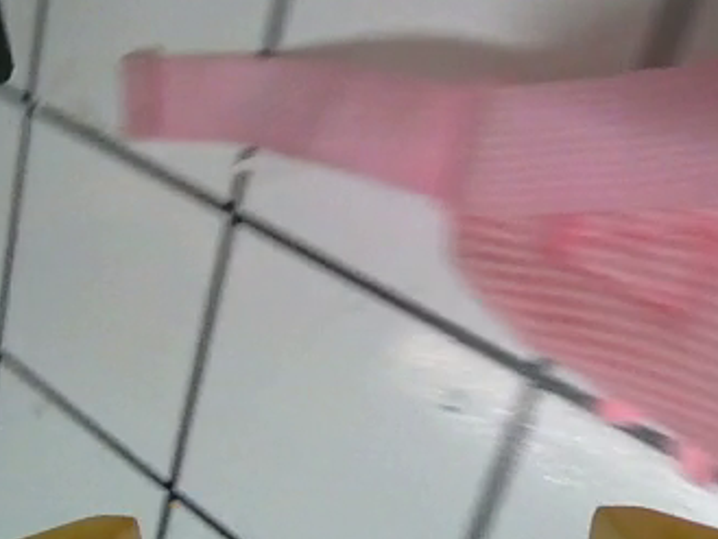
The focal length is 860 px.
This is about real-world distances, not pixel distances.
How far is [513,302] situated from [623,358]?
24mm

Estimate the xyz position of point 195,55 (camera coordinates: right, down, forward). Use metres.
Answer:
(-0.048, -0.062, 0.247)

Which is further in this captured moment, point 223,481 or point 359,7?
point 223,481

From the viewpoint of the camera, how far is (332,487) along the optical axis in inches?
9.67

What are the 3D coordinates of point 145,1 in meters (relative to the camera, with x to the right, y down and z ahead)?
(-0.064, -0.081, 0.255)

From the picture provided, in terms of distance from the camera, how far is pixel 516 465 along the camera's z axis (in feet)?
0.69

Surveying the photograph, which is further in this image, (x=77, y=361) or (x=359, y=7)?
(x=77, y=361)

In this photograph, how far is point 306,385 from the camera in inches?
9.63

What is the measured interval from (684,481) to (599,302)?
5.0 centimetres

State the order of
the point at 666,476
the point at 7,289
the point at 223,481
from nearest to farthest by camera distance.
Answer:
the point at 666,476 < the point at 223,481 < the point at 7,289

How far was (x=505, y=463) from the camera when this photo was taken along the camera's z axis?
0.21 meters

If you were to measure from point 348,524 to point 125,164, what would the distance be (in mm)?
130

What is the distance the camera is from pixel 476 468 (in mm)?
217

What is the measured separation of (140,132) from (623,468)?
16.9 cm

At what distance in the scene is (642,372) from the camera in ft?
0.55

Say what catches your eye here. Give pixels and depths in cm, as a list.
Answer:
- loose pink strap [297,110]: 22.7 cm

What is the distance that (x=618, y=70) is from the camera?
7.13 inches

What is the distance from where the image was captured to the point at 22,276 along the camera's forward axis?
0.31m
